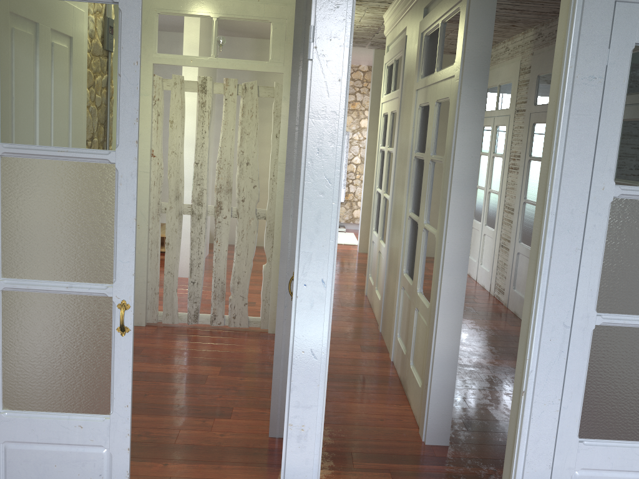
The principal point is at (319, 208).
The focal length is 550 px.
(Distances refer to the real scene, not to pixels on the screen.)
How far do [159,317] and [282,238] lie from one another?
227cm

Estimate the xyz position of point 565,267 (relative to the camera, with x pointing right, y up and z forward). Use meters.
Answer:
(0.80, -0.19, 1.80)

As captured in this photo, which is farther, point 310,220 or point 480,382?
point 480,382

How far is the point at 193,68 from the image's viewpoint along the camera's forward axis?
5964 mm

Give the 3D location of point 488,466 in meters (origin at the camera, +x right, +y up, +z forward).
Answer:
(0.92, -1.40, 2.99)

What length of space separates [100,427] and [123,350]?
280 mm

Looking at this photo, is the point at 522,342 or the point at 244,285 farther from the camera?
the point at 244,285

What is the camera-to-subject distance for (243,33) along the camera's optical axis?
24.8 feet

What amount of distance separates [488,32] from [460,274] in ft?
4.23

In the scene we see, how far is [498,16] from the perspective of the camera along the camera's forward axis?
17.8ft

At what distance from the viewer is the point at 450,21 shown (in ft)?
19.0

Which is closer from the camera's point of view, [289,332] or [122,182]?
[122,182]

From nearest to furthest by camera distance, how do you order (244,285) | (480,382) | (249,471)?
(249,471)
(480,382)
(244,285)

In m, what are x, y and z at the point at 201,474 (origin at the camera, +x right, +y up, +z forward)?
(-0.59, -1.32, 2.74)

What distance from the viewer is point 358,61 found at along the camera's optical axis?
31.1ft

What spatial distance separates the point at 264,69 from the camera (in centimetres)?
443

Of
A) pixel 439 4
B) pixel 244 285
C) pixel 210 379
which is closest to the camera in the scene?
pixel 439 4

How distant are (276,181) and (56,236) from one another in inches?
114

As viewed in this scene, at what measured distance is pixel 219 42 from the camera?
22.3ft

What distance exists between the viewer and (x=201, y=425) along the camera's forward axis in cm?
320

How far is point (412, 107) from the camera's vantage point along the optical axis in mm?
4140

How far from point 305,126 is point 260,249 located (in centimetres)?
639

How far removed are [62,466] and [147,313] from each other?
2921 mm
